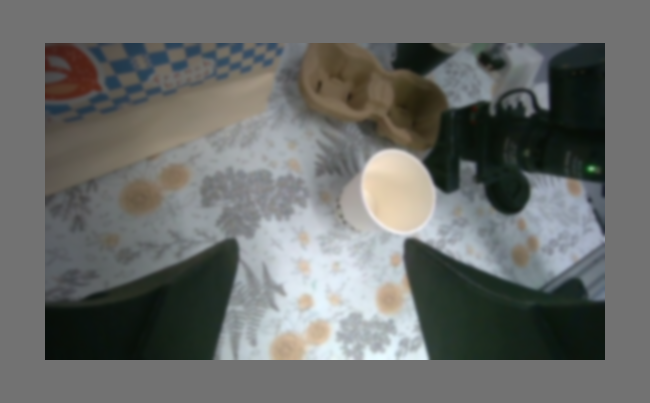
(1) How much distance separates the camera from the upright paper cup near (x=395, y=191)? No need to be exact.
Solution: The upright paper cup near (x=395, y=191) sits about 340 mm away.
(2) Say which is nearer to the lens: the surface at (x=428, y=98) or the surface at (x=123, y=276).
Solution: I'd say the surface at (x=123, y=276).
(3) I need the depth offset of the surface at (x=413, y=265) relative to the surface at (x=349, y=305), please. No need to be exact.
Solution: -229 mm, approximately.
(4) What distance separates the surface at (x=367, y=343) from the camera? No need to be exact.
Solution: 361 mm, roughly.
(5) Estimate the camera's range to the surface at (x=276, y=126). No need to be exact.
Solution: It's roughly 377 mm from the lens.
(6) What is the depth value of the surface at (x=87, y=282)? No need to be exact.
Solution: Its depth is about 281 mm.
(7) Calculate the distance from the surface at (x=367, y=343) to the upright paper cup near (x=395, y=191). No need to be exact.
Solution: approx 196 mm
